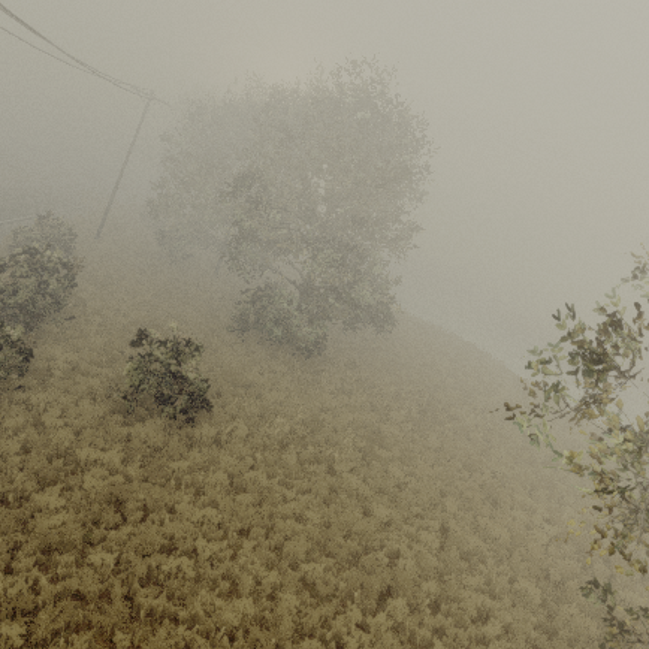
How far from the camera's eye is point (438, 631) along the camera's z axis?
1110cm

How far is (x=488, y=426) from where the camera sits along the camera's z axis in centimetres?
2322

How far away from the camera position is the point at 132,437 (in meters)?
13.5

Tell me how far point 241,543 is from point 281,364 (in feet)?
38.1

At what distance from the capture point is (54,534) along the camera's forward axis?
1058cm

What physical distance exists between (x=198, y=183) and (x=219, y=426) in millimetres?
21946

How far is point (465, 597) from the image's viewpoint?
37.7 feet

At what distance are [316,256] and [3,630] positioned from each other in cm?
1751

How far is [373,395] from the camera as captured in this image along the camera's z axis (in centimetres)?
2328

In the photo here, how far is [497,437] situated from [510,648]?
11559 mm

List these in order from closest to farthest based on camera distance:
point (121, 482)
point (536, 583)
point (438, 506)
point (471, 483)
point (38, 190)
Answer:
point (121, 482) < point (536, 583) < point (438, 506) < point (471, 483) < point (38, 190)

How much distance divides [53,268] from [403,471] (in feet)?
51.9

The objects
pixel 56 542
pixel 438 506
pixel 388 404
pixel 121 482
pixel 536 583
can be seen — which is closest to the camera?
pixel 56 542

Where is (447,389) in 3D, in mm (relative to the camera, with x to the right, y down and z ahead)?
(7152, 3655, 27553)

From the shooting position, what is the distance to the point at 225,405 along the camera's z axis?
704 inches

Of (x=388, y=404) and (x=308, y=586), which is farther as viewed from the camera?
(x=388, y=404)

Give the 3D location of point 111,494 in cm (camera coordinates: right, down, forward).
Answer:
(-506, 401, 1204)

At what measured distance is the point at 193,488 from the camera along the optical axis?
13.4 m

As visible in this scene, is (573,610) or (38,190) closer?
(573,610)

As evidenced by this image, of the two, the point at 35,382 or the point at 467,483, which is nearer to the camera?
the point at 35,382
